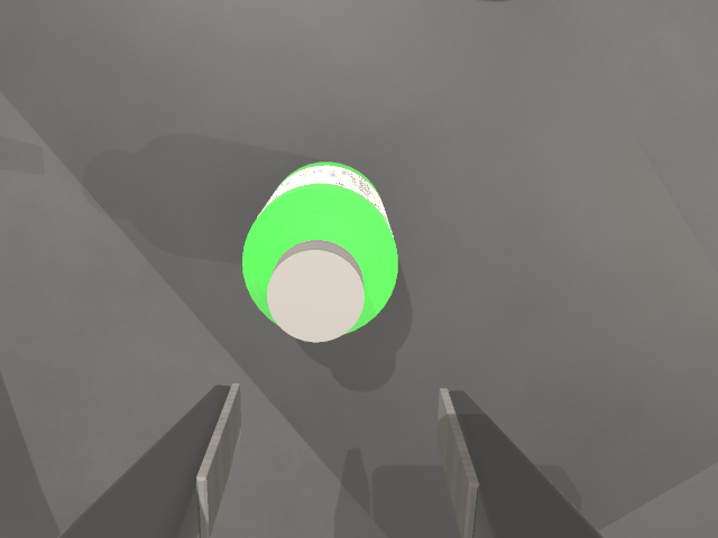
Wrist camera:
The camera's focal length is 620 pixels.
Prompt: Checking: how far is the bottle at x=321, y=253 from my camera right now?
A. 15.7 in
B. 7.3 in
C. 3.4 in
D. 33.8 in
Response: B

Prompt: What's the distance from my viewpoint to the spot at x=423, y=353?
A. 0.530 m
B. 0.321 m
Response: B

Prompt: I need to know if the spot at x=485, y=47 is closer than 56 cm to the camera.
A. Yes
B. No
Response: A

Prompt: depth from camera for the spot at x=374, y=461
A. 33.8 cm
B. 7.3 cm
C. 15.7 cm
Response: A

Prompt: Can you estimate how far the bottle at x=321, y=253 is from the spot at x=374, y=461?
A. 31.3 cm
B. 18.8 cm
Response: B

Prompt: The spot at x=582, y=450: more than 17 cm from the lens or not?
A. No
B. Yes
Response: B

